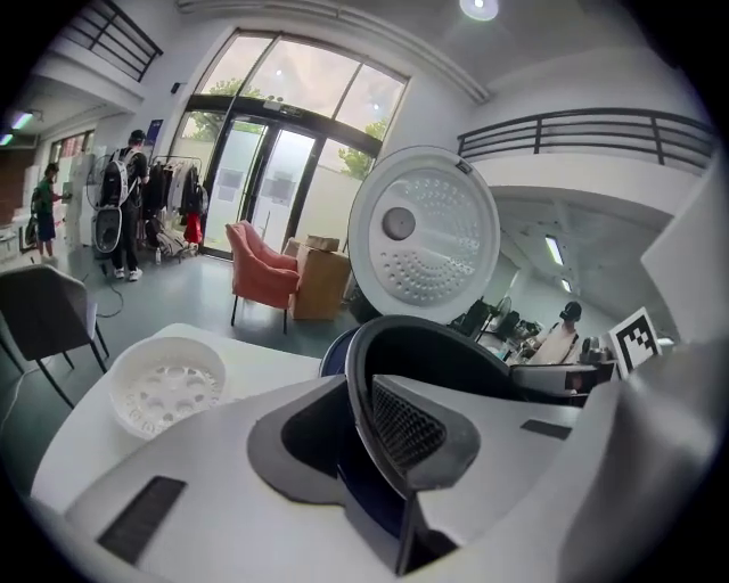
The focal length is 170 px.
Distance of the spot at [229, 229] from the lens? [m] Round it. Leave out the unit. 1.1
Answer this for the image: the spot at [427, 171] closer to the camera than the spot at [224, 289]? yes
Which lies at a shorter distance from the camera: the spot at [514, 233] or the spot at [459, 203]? spot at [459, 203]
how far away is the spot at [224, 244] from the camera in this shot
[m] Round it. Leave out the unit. 2.4
